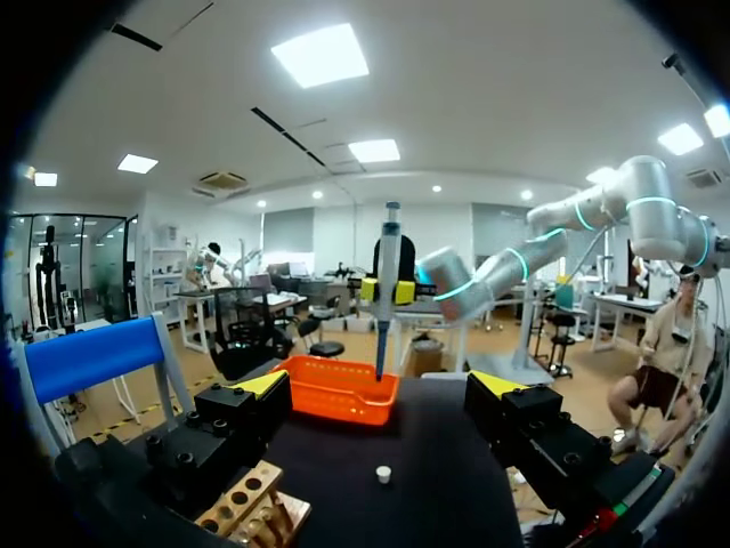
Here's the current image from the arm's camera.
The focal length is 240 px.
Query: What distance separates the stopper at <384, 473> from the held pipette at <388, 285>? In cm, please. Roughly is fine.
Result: About 29 cm.
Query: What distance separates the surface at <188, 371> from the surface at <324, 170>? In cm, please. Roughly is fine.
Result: About 347 cm.
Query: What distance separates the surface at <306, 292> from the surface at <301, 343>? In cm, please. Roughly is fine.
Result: About 225 cm.
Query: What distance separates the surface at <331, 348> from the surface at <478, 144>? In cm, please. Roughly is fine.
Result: About 291 cm.
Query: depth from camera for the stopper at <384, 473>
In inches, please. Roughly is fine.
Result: About 12 in.
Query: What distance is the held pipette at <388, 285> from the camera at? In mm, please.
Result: About 281 mm.
